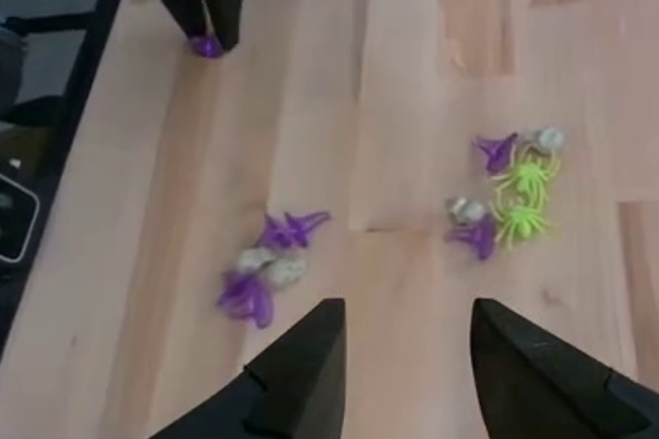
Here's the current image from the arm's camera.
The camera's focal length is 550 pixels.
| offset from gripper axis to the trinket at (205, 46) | 11.7 centimeters left, 4.7 centimeters up |
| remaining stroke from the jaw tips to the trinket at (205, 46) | 27.8 centimeters |
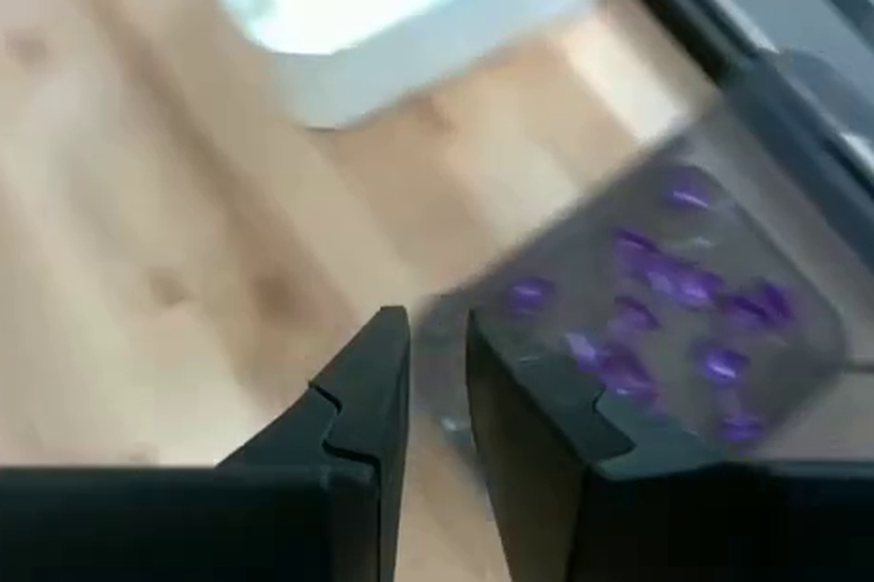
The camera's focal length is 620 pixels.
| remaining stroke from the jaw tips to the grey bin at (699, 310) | 14.7 centimeters |
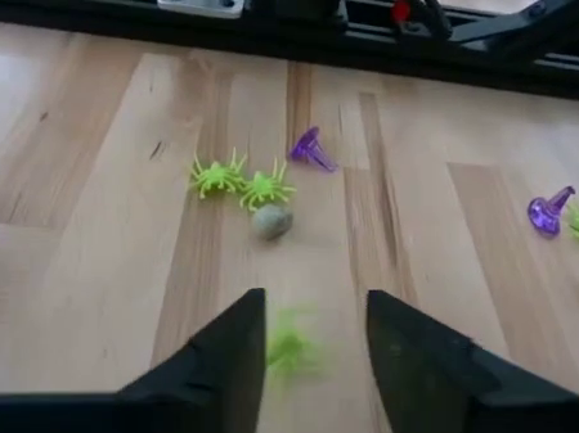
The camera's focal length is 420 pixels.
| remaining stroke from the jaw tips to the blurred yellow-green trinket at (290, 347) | 2.7 centimeters |
